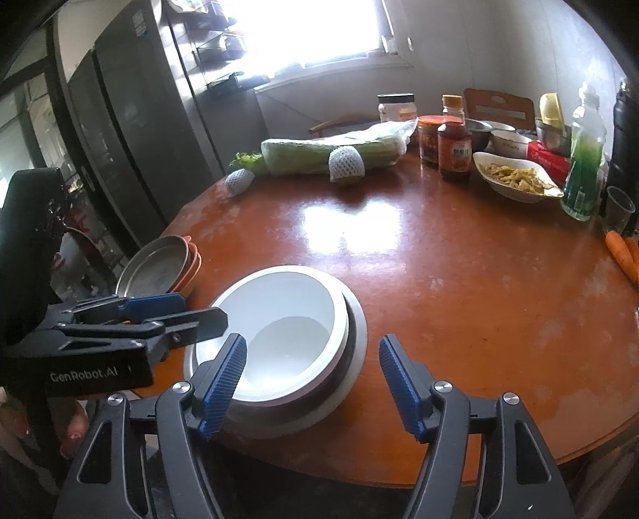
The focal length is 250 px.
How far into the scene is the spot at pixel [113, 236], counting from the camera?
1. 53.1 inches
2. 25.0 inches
1

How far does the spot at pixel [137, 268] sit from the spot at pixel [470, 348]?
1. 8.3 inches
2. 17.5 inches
2

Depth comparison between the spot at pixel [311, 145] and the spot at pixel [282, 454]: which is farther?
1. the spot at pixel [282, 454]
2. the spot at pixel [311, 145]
2

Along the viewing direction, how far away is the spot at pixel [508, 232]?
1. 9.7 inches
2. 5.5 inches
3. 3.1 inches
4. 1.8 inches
1

